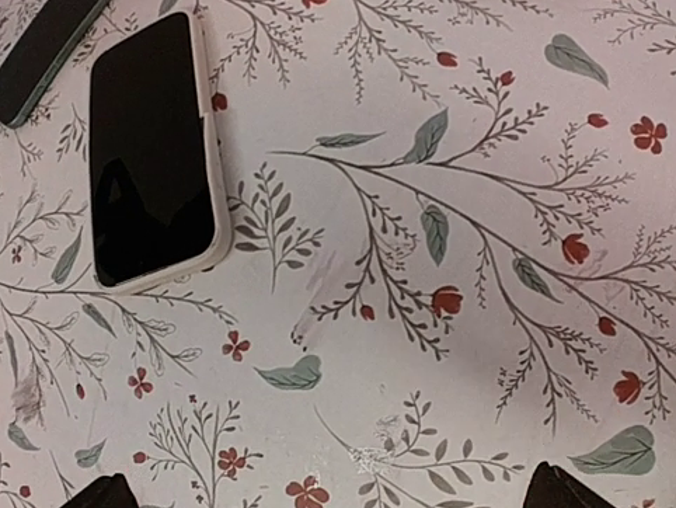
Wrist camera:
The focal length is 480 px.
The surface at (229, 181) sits 21.2 centimeters from the camera.
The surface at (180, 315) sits 20.5 centimeters from the camera.
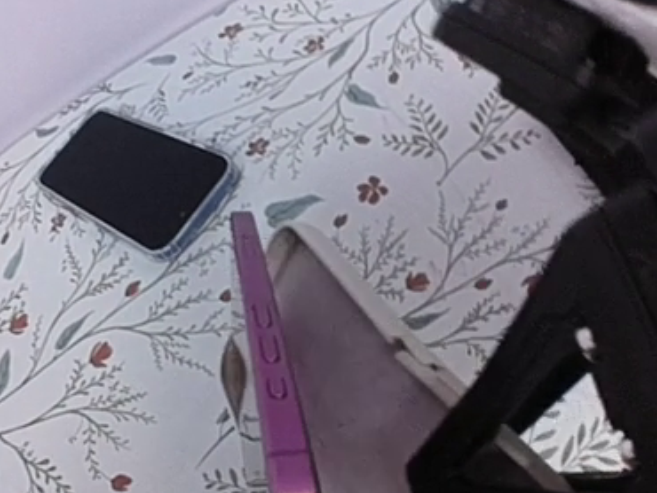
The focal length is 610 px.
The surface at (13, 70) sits 42.4 centimeters from the camera.
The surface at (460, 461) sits 13.0 centimeters from the camera.
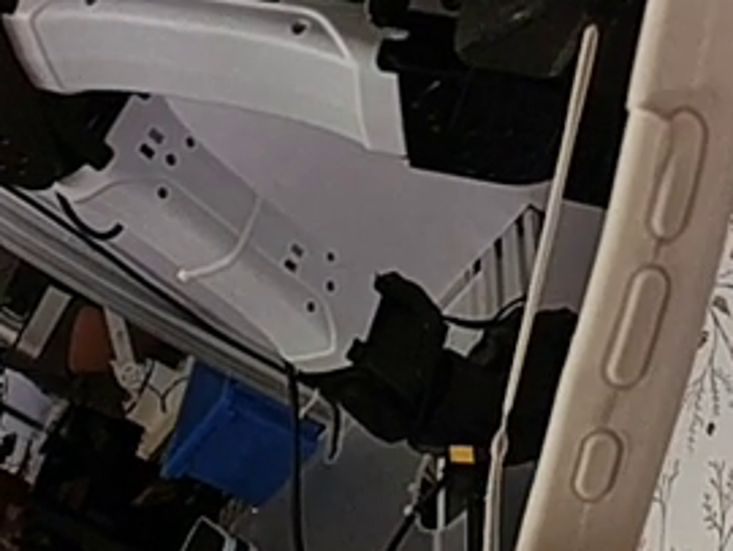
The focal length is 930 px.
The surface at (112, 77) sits 38.3 centimeters from the camera.
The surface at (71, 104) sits 42.4 centimeters from the camera.
